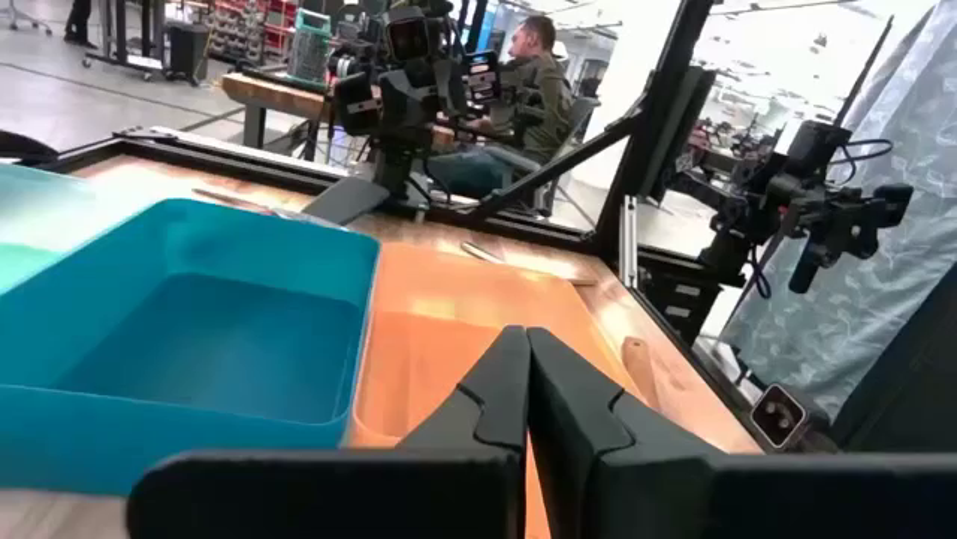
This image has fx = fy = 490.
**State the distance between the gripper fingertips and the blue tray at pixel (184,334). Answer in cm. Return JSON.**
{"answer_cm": 36.0}

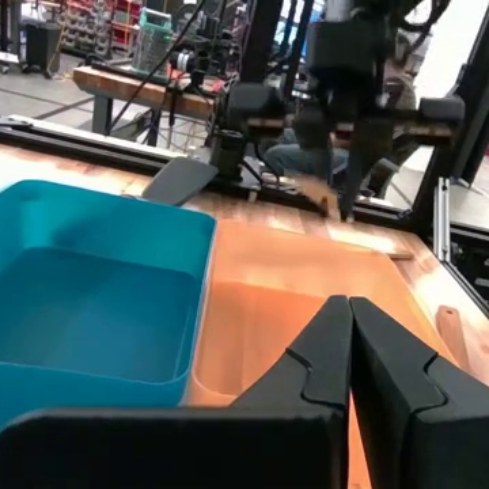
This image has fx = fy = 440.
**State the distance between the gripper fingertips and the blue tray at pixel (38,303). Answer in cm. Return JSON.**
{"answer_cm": 36.0}

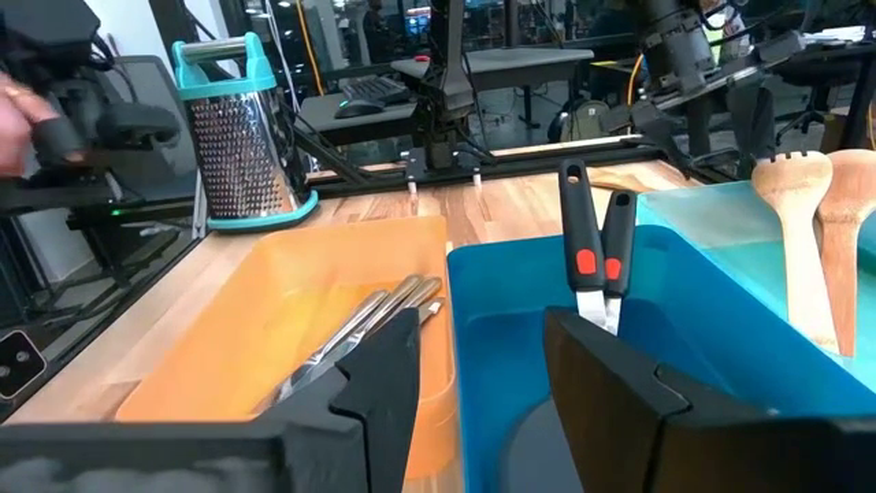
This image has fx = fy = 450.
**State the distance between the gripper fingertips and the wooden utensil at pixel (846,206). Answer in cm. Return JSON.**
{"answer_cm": 38.8}

